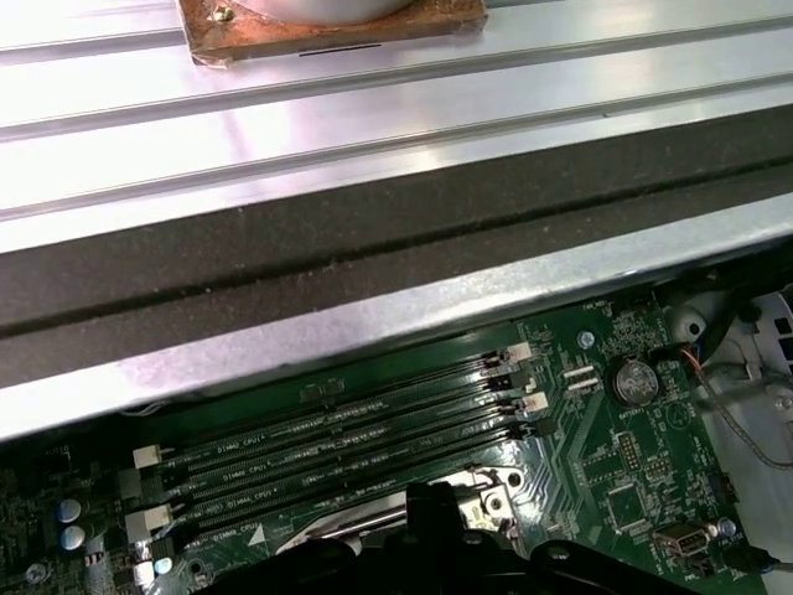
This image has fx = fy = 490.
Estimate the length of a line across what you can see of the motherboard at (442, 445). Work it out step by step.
Actual size ≈ 28.6 cm
Edge pixels: (13, 445), (710, 445)
Size in the image = 710 - 13 = 697 px
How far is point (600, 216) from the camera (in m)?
0.06
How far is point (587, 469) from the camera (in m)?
0.21
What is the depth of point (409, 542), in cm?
11.0
